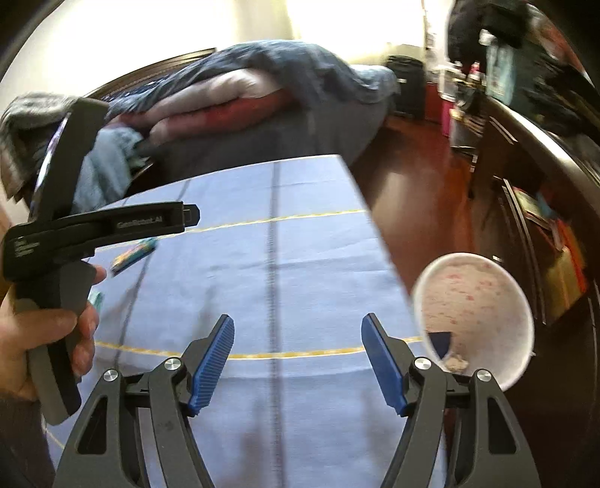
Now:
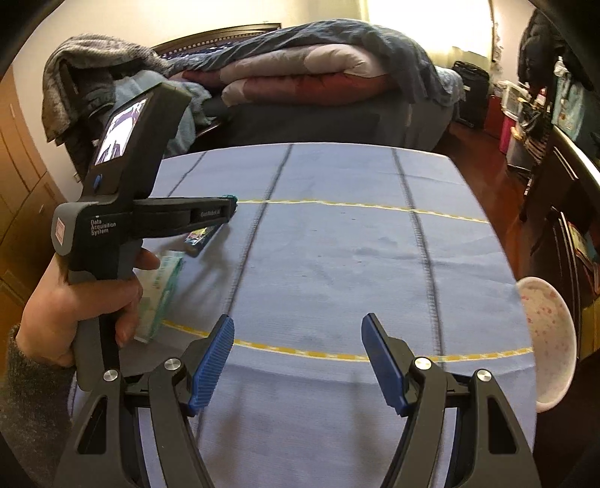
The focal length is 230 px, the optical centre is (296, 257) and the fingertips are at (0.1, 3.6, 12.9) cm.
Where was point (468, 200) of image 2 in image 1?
[345, 194]
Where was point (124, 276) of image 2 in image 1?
[68, 306]
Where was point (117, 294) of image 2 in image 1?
[56, 322]
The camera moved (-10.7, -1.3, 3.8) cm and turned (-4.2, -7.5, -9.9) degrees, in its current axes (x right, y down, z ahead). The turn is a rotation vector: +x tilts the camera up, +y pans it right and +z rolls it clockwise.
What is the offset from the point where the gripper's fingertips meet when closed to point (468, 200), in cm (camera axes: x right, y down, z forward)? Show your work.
Same point in image 1: (345, 194)
Lens distortion: too large to triangulate
Depth by eye ~ 23.0 cm
Right of the camera ~ 22.2 cm
Down from the camera ~ -7.4 cm
From the fingertips = (right, down, depth) - fingertips = (22.2, -7.4, 23.0) - (0.1, 3.6, 12.9) = (22.1, -11.0, 10.1) cm
Between the fingers? no
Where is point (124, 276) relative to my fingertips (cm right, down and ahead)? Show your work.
Same point in image 1: (68, 306)
Lens distortion: large, but it mostly cancels out here
Without the rotation = (68, 306) rotated by (4.2, 7.5, 9.9) degrees = (119, 252)
Disparity in y = 252 - 276 = -24 px
Pixels from centre = 252 - 257 = -5 px
Depth = (focal length * move down - pixels from centre * move ahead) / disparity = (230 * (-1.3) - (-5) * 3.8) / (-24) = (-299 - (-19)) / (-24) = -280 / (-24) = 11.7 cm
Right of the camera ~ -11.1 cm
Down from the camera ~ 1.2 cm
From the fingertips = (right, down, depth) - fingertips = (-11.1, 1.2, 11.7) - (0.1, 3.6, 12.9) = (-11.2, -2.4, -1.2) cm
Between the fingers? no
